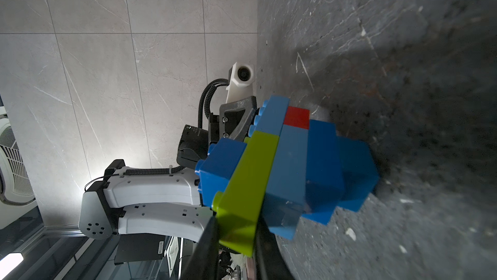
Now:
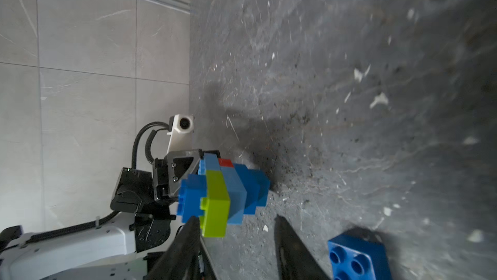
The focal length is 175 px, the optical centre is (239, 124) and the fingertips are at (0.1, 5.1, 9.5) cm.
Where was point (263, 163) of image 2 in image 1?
[356, 123]
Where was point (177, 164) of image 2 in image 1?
[228, 119]
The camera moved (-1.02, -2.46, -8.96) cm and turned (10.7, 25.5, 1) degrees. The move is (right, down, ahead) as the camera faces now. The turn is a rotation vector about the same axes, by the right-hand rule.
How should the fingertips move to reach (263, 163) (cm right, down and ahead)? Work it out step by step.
Same point in image 1: (356, 123)
Lens distortion: small, but non-square pixels can throw off triangulation
Estimated depth ≈ 23.7 cm
Right of the camera ≈ 3.3 cm
Down from the camera ≈ 4.9 cm
Offset = (right, down, depth) - fingertips = (3.3, 4.9, 23.7) - (0.1, 5.1, 9.5) = (3.2, -0.2, 14.2) cm
Would closing now pinch that exact spot? no
